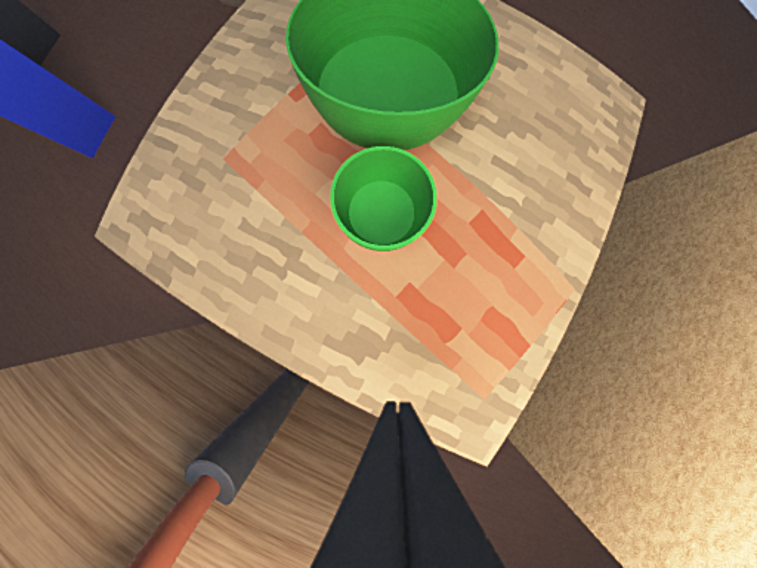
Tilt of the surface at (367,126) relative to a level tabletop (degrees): 86
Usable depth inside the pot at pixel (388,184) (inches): 3.5
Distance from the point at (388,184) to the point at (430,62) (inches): 8.6
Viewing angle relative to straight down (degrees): 1
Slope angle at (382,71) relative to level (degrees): 0
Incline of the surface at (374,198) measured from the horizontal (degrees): 0
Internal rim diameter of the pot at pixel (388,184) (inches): 4.4
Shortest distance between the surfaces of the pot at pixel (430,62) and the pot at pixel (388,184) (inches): 0.6
